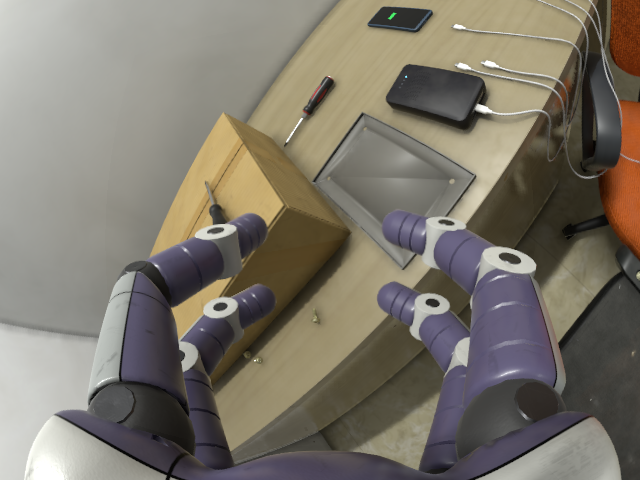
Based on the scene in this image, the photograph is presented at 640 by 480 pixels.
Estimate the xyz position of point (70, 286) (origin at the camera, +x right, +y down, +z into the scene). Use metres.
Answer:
(-0.894, 0.167, 0.680)

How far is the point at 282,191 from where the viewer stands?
353 millimetres

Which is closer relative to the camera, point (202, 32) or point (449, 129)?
point (449, 129)

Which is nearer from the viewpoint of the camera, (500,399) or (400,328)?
(500,399)

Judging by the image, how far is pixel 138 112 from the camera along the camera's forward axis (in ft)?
1.785

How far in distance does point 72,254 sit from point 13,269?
10.61 inches

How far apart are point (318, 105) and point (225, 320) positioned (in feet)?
1.673

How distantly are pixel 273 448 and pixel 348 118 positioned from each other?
1242 mm

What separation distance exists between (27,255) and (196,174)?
71.0 cm

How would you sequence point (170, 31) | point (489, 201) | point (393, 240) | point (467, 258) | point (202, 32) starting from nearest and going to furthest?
point (467, 258), point (393, 240), point (489, 201), point (170, 31), point (202, 32)

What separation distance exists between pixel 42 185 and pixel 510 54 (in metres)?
1.093

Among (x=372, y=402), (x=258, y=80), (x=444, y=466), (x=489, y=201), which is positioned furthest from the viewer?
(x=372, y=402)

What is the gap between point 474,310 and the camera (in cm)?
9.1

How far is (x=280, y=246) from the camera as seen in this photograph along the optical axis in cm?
36.1

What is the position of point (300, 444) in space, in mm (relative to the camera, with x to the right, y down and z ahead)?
(-96, 1008, 1083)

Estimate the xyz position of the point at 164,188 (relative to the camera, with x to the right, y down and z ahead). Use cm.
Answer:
(-46.8, -15.5, 72.1)

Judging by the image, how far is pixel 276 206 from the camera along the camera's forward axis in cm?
32.4

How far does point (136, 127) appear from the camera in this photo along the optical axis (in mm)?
565

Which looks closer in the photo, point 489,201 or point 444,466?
point 444,466

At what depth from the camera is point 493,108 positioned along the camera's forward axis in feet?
0.986

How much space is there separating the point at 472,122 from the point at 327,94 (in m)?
0.325

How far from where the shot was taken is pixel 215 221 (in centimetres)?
37.0

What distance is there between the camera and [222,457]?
0.273 feet
